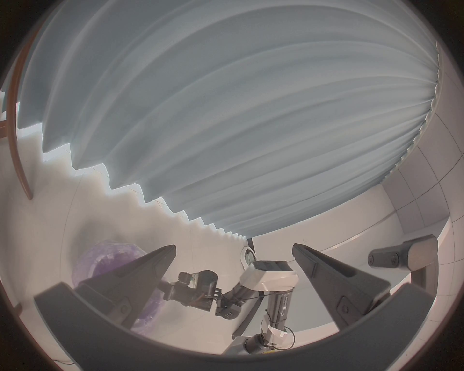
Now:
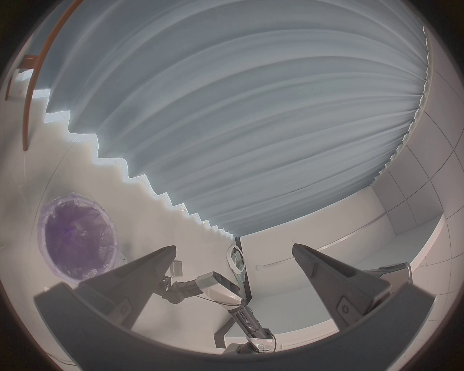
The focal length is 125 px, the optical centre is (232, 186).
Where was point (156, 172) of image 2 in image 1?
[172, 193]
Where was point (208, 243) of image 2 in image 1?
[224, 249]
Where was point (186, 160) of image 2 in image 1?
[203, 181]
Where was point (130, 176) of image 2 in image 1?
[147, 201]
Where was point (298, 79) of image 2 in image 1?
[322, 98]
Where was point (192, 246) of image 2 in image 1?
[210, 256]
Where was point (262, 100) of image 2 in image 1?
[284, 123]
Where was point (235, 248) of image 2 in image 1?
[248, 250]
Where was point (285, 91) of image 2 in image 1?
[308, 112]
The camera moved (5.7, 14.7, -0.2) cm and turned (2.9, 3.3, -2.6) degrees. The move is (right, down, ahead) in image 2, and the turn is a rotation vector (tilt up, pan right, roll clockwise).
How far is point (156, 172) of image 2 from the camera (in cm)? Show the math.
Same point in image 1: (172, 193)
Lens distortion: too large to triangulate
Depth by eye: about 70.8 cm
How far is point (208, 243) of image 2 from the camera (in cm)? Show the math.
Same point in image 1: (224, 249)
Lens distortion: too large to triangulate
Depth by eye: about 125.9 cm
